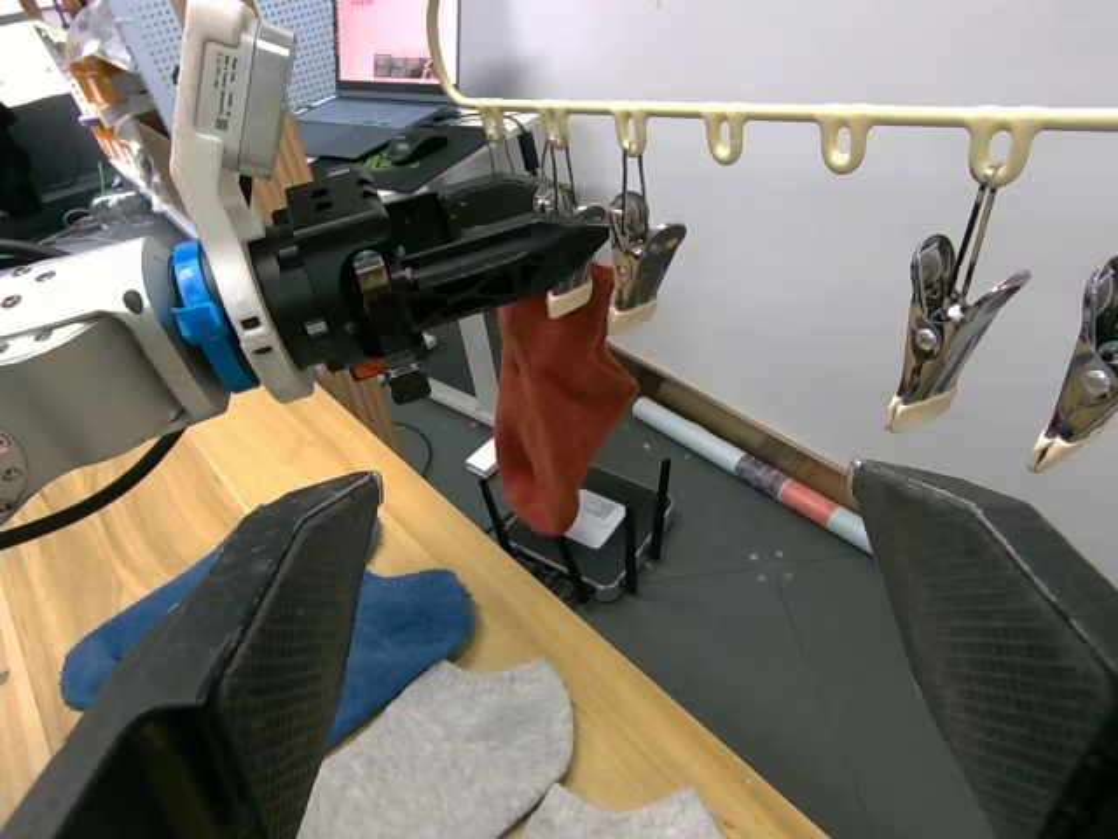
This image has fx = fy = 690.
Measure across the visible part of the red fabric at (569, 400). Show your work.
Actual size ≈ 6.5 cm
Opposite edges: (500, 397), (627, 403)
Size in the image = √((627 - 500)² + (403 - 397)²) = 127 px
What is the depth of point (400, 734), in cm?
31.9
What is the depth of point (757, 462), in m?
1.22
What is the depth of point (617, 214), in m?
0.23
